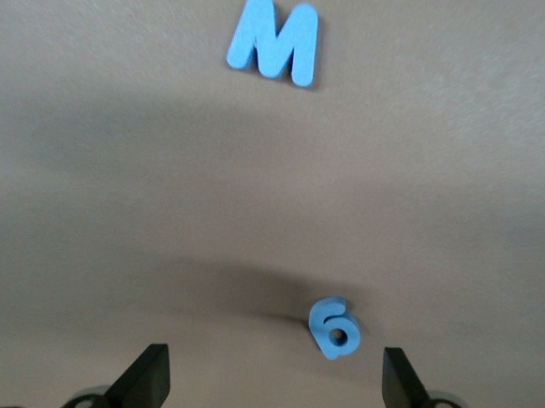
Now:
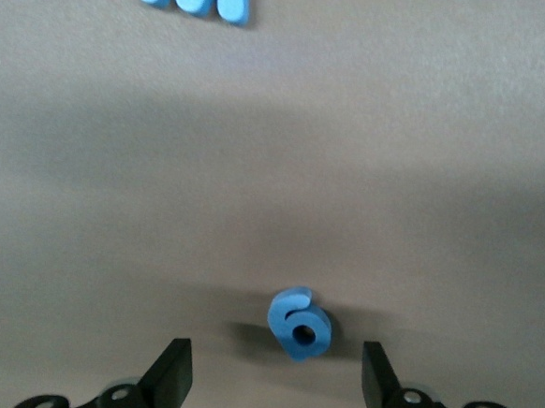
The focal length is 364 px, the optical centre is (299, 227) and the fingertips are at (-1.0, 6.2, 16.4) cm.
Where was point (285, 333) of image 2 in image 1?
[322, 334]
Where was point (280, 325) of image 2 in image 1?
[318, 327]
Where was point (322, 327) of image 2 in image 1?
[354, 331]
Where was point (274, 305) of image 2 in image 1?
[315, 311]
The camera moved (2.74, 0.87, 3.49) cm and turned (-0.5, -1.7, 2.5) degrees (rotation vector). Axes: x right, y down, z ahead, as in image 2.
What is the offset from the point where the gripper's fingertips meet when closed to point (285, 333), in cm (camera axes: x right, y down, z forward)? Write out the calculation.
In image 1: (322, 334)
Lens distortion: small
Corrected for the turn = (322, 334) rotated by (0.5, 1.7, -2.5) degrees = (337, 329)
Parallax in x = 337 - 285 = 52 px
Pixels from centre = 337 - 299 = 38 px
Depth = (focal length * move right - pixels from centre * move ahead) / parallax = (364 * 2.74 - 38 * 3.49) / 52 = (997.36 - 132.62) / 52 = 864.74 / 52 = 16.6 cm
Right of the camera = (x - centre x) * depth / focal length = (285 - 299) * 16.6 / 364 = -0.6 cm
Down from the camera = (y - centre y) * depth / focal length = (333 - 227) * 16.6 / 364 = 4.8 cm
Offset = (right, down, depth) - fingertips = (-0.6, 4.8, 16.6) - (-1.0, 6.2, 16.4) = (0.4, -1.4, 0.2) cm
Between the fingers? maybe
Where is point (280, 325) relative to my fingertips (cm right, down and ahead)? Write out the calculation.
In image 1: (318, 327)
Lens distortion: small
Corrected for the turn = (318, 327) rotated by (0.5, 1.7, -2.5) degrees = (333, 323)
Parallax in x = 333 - 280 = 53 px
Pixels from centre = 333 - 299 = 34 px
Depth = (focal length * move right - pixels from centre * move ahead) / parallax = (364 * 2.74 - 34 * 3.49) / 53 = (997.36 - 118.66) / 53 = 878.7 / 53 = 16.6 cm
Right of the camera = (x - centre x) * depth / focal length = (280 - 299) * 16.6 / 364 = -0.9 cm
Down from the camera = (y - centre y) * depth / focal length = (325 - 227) * 16.6 / 364 = 4.5 cm
Offset = (right, down, depth) - fingertips = (-0.9, 4.5, 16.6) - (-1.0, 6.2, 16.4) = (0.1, -1.7, 0.2) cm
Between the fingers? maybe
